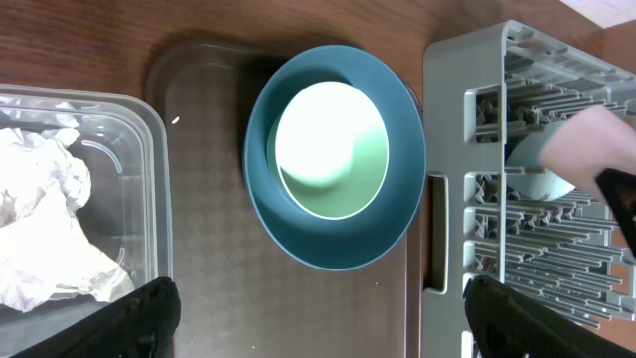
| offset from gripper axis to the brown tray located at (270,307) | 4.7 centimeters to the left; 17.3 centimeters down |
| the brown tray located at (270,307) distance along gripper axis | 15.1 centimeters |
